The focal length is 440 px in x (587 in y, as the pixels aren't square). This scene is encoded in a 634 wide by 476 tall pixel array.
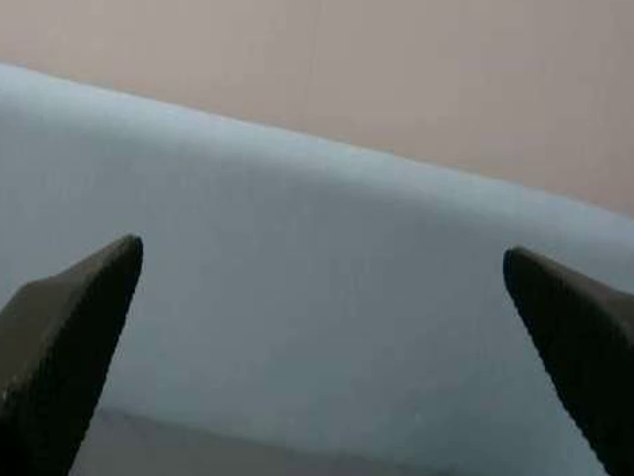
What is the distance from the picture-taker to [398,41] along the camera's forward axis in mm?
679

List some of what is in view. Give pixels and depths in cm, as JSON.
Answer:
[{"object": "light blue backrest", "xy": [300, 279], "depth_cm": 36.2}]

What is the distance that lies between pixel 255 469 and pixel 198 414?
0.06 metres

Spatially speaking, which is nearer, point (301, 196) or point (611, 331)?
point (611, 331)

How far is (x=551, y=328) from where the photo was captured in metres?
0.11

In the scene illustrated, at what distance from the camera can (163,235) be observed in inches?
13.69

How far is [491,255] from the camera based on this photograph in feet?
1.21

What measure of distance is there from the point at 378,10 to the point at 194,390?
20.08 inches

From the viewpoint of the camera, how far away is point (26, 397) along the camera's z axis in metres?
0.07

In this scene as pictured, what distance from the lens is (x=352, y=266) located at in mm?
363

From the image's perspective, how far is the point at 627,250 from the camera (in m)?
0.39

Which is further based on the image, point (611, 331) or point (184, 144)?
point (184, 144)

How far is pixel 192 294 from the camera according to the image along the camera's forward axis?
0.36 m

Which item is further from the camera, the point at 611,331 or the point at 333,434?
the point at 333,434

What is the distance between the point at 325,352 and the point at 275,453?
92 millimetres

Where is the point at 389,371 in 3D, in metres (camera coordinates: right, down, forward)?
(0.063, 0.089, 0.388)

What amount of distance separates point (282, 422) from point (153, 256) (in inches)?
6.35

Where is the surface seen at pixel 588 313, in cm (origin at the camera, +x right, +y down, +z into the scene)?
(5.6, 1.2, 9.4)
